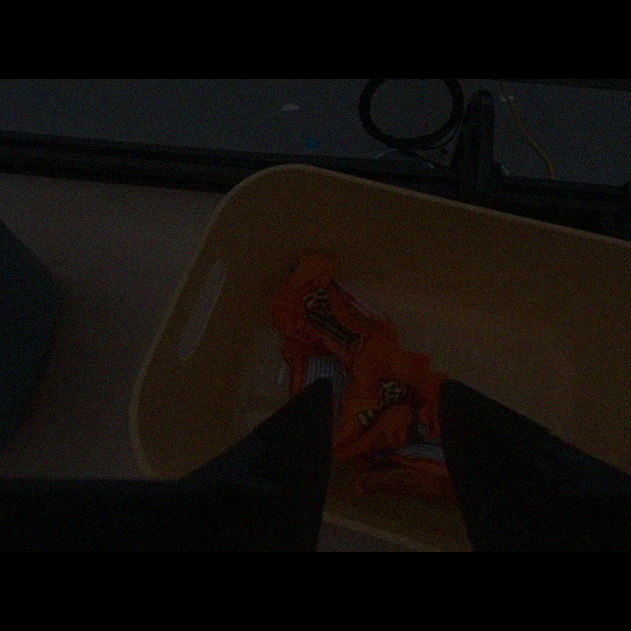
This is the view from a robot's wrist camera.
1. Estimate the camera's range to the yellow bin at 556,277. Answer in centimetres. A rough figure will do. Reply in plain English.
Along the camera's viewing axis, the yellow bin at 556,277 is 19 cm out.
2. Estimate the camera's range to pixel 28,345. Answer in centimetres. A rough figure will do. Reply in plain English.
Pixel 28,345 lies at roughly 23 cm from the camera.
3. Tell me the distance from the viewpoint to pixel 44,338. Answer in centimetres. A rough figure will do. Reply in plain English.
From where the picture was taken, pixel 44,338 is about 25 cm away.
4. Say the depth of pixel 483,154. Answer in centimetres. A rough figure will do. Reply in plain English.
Pixel 483,154 sits 25 cm from the camera.
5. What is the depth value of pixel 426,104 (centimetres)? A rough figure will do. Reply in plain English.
The camera is separated from pixel 426,104 by 136 cm.
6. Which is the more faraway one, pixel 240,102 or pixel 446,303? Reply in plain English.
Comparing how far pixel 240,102 and pixel 446,303 are from the camera, the farther is pixel 240,102.
